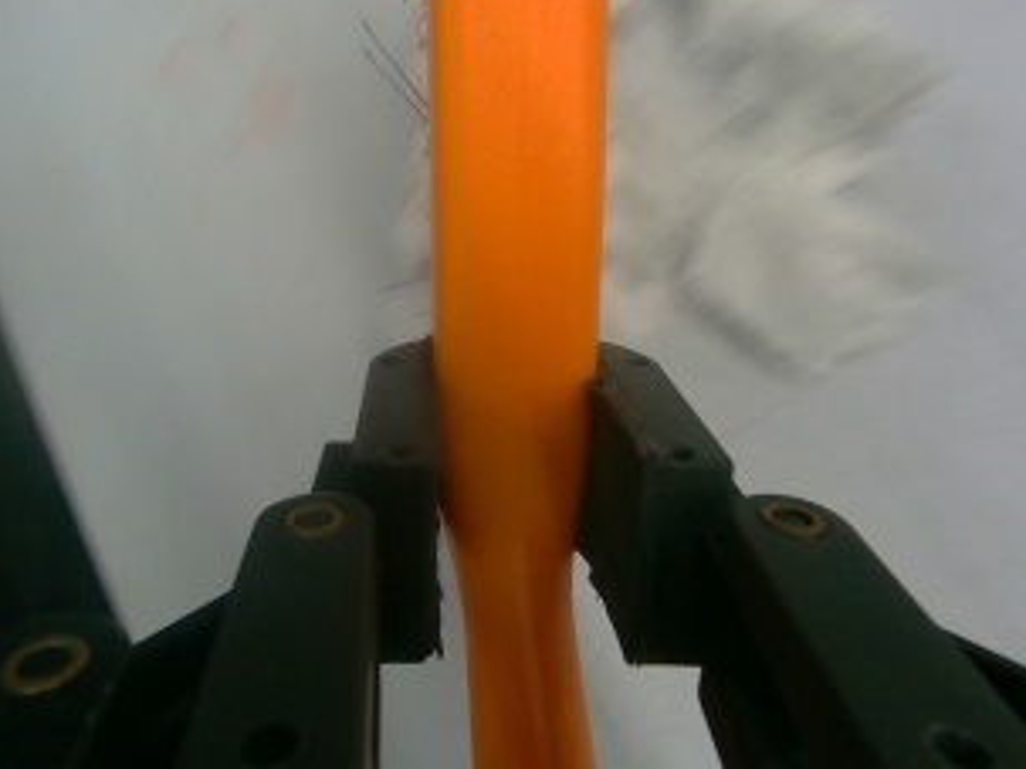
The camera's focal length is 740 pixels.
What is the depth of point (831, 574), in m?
0.064
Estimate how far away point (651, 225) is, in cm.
19.6
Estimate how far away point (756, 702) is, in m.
0.067
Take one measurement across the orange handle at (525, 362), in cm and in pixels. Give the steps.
Actual size ≈ 2.0 cm
Edge pixels: (438, 362), (594, 362)
Size in the image = 594 − 438 = 156 px
